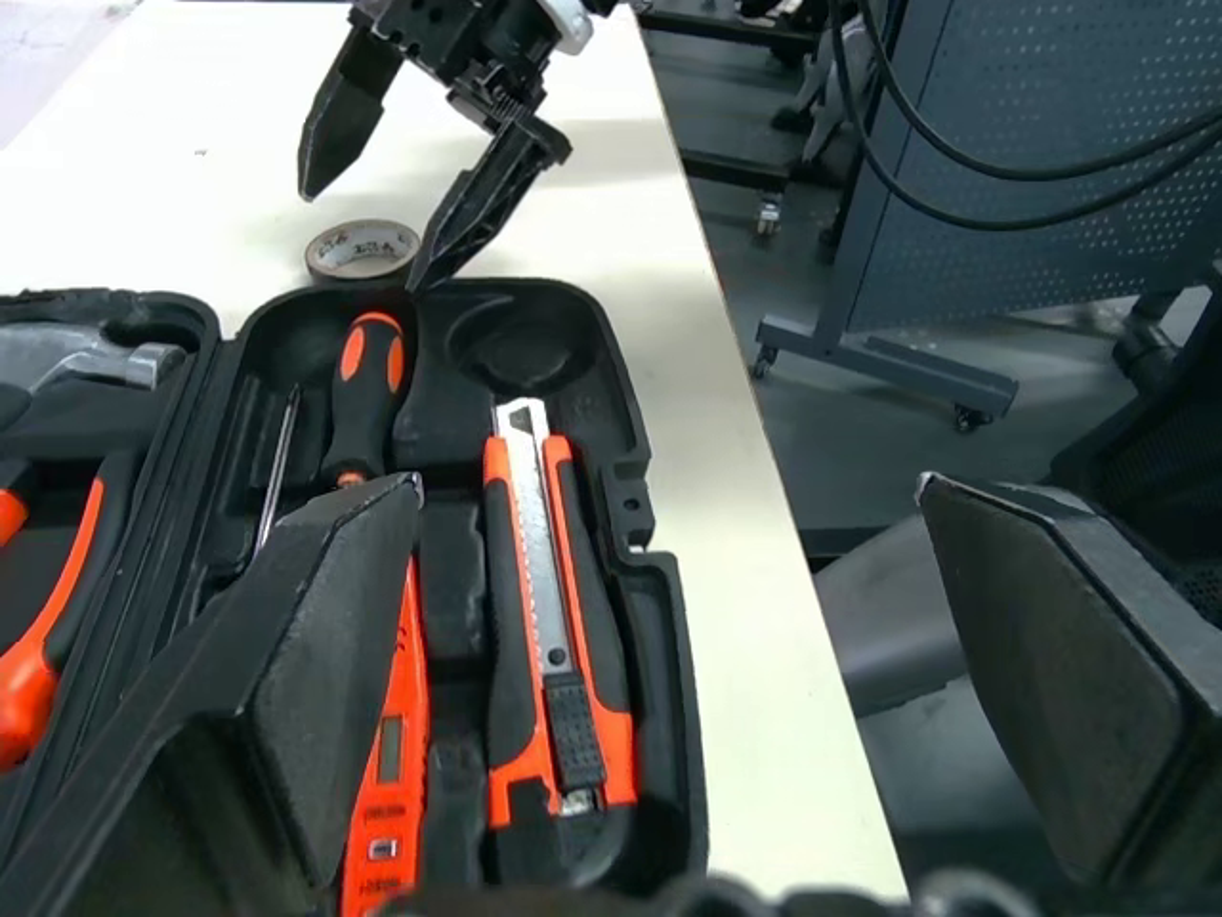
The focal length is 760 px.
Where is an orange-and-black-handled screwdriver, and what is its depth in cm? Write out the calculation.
Position in the image: (371, 371)
Edges: (332, 396), (397, 404)
Span in the image = √((397 - 332)² + (404 - 396)²) = 65 px
Physical span ≈ 2.3 cm
Distance from the camera = focal length × physical span / span in the image = 760 × 2.3 / 65 = 26.9 cm
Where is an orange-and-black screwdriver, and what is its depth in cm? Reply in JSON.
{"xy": [562, 759], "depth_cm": 18.6}
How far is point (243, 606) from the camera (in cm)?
6.7
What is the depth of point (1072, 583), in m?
0.072
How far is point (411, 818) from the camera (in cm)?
17.6
